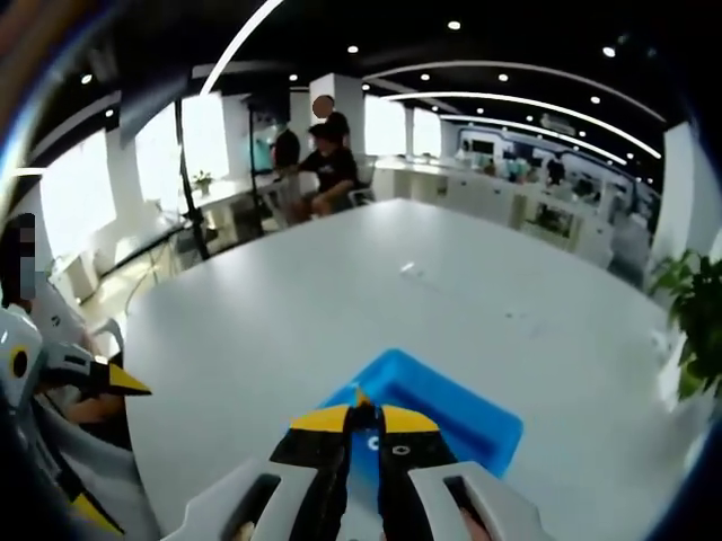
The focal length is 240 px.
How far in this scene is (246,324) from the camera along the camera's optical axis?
0.366 m

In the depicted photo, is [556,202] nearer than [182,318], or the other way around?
[182,318]

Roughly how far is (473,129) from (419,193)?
10.175 feet

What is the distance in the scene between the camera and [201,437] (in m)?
0.192

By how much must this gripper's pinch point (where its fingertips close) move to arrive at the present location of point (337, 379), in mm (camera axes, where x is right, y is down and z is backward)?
(-37, 53, -157)

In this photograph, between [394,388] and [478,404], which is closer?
[478,404]

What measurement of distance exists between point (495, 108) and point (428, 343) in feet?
18.912

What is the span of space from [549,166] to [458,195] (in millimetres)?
3058

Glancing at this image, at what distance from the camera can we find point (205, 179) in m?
2.121

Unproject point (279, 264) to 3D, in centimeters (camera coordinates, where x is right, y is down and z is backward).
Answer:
(-20.2, -5.6, -54.3)

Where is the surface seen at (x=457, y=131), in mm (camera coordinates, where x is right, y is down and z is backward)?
(2255, -3779, -4542)

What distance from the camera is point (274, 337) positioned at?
343 mm

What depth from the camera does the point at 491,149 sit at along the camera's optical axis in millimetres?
3495

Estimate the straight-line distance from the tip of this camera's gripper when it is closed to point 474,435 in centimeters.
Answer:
17.0

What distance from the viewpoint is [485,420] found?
0.194m

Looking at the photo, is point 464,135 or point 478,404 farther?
point 464,135

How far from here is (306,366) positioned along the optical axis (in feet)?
0.981

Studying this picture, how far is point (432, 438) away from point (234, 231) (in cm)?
279.1

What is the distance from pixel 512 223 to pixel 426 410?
252.4cm

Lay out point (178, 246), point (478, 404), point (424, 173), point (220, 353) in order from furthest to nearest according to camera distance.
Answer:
point (424, 173), point (178, 246), point (220, 353), point (478, 404)

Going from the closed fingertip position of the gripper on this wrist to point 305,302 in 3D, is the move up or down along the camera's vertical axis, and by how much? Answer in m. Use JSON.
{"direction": "up", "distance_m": 0.035}

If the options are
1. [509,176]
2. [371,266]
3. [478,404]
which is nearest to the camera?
[478,404]

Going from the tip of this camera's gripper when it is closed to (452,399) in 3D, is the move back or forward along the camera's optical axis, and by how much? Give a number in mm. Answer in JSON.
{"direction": "forward", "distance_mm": 91}

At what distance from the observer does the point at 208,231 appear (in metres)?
1.782

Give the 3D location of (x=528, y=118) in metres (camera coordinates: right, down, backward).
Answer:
(3.428, -3.522, -3.124)

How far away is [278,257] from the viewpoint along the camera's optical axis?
574 mm

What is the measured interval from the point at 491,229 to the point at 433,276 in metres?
0.449
